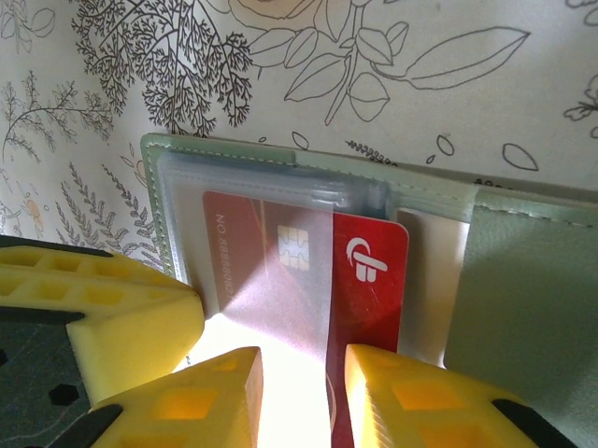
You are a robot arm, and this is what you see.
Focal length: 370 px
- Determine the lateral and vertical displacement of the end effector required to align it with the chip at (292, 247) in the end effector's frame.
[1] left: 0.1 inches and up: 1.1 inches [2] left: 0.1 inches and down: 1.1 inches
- [1]
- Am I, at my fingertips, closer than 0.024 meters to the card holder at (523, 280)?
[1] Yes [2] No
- [2]
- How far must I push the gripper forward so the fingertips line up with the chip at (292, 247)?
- 0.4 inches
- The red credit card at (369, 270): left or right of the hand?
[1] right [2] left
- [1]
